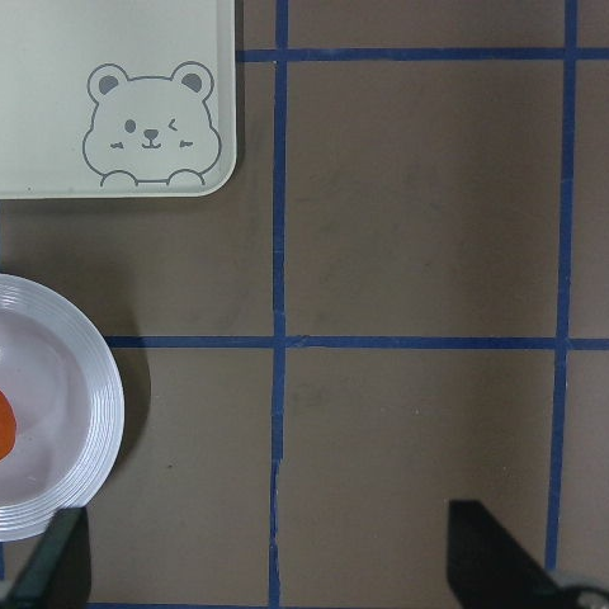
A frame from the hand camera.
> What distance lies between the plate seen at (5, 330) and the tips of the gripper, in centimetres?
Around 38.5 centimetres to the plate seen at (5, 330).
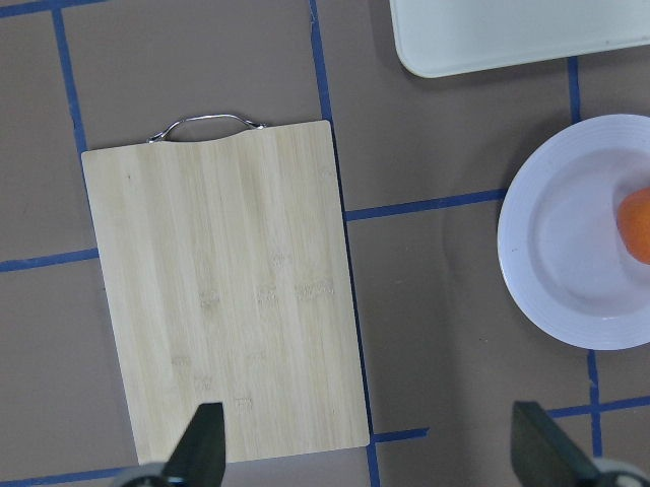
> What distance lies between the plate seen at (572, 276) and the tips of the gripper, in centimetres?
Around 38.5 centimetres to the plate seen at (572, 276).
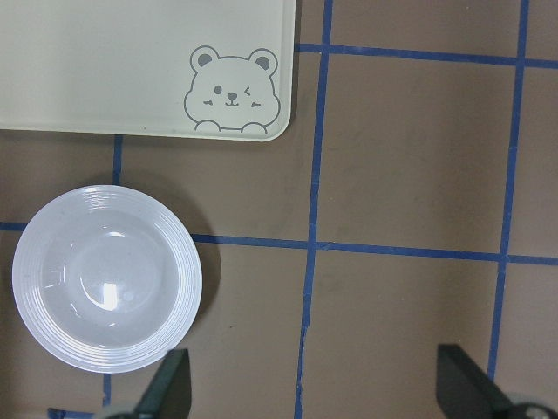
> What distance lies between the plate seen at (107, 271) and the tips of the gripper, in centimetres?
Around 40.8 centimetres to the plate seen at (107, 271).
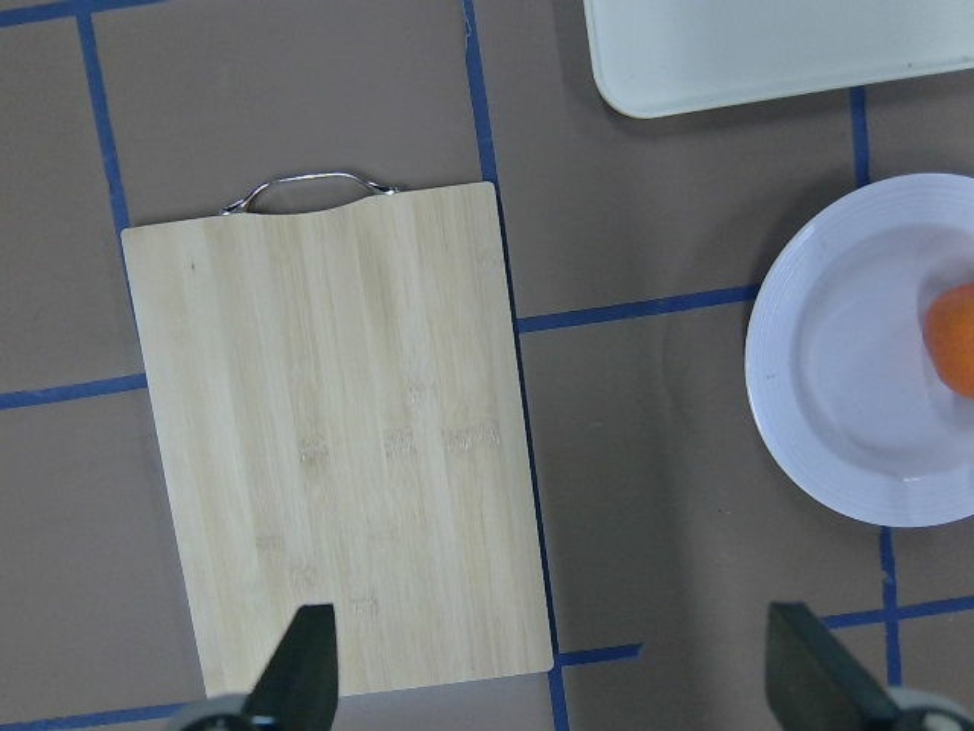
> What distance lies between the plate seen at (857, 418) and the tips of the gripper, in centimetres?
Around 38.5 centimetres to the plate seen at (857, 418).
